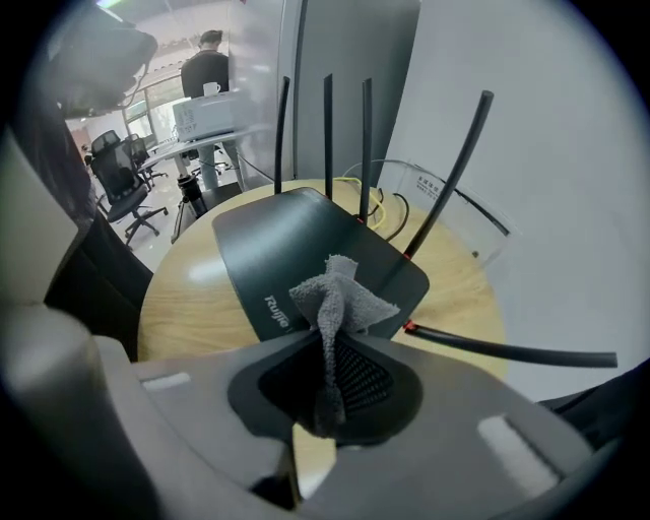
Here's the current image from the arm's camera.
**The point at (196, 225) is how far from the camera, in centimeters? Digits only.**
23.3

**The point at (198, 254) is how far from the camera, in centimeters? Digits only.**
19.8

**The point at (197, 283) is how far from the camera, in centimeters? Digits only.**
16.9

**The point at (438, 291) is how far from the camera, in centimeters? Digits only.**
19.8

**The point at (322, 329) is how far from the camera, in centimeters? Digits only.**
10.1

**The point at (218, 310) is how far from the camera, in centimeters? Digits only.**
15.4

